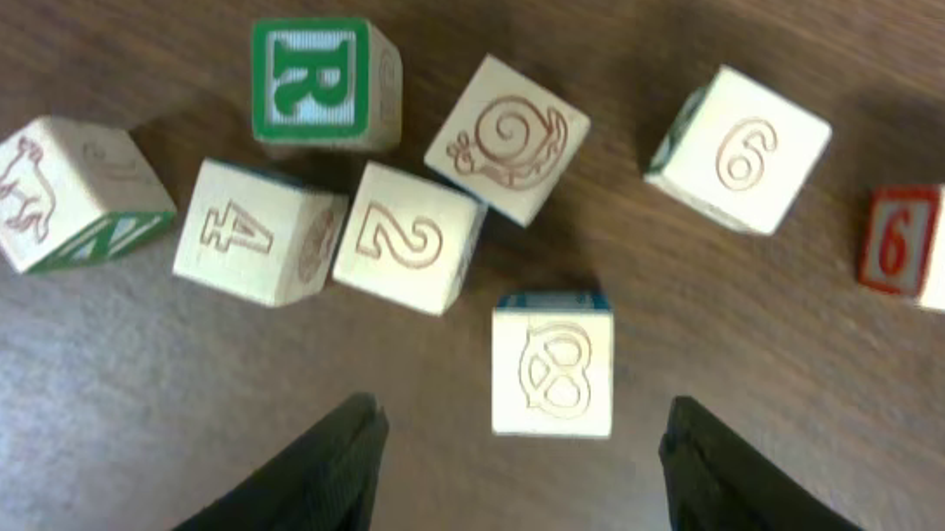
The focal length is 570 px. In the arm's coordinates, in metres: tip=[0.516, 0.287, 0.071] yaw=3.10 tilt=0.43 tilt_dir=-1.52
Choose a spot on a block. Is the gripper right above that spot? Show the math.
Block: pixel (515, 131)
Spot straight below the gripper: (526, 361)
Error right in the image ≈ -0.003 m
Error up in the image ≈ 0.056 m
Image right, in the arm's axes = (cos(yaw), sin(yaw)) = (cos(3.10), sin(3.10)) = (-0.999, 0.042)
Image up, in the arm's axes = (-sin(yaw), cos(yaw)) = (-0.042, -0.999)
Move = error right * image right + error up * image up = -0.003 * (-0.999, 0.042) + 0.056 * (-0.042, -0.999) = (0.001, -0.056) m
Goal = tip + move = (0.516, 0.287) + (0.001, -0.056) = (0.517, 0.231) m
Length of the move = sqrt(0.001^2 + (-0.056)^2) = 0.056 m
Lined up (within 0.02 m)? 0.056 >= 0.02, so no
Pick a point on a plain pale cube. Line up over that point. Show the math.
Plain pale cube: pixel (264, 224)
Spot straight below the gripper: (526, 361)
Error right in the image ≈ -0.065 m
Error up in the image ≈ 0.032 m
Image right, in the arm's axes = (cos(yaw), sin(yaw)) = (cos(3.10), sin(3.10)) = (-0.999, 0.042)
Image up, in the arm's axes = (-sin(yaw), cos(yaw)) = (-0.042, -0.999)
Move = error right * image right + error up * image up = -0.065 * (-0.999, 0.042) + 0.032 * (-0.042, -0.999) = (0.064, -0.035) m
Goal = tip + move = (0.516, 0.287) + (0.064, -0.035) = (0.580, 0.252) m
Length of the move = sqrt(0.064^2 + (-0.035)^2) = 0.073 m
Lined up already (within 0.02 m)? 0.073 >= 0.02, so no
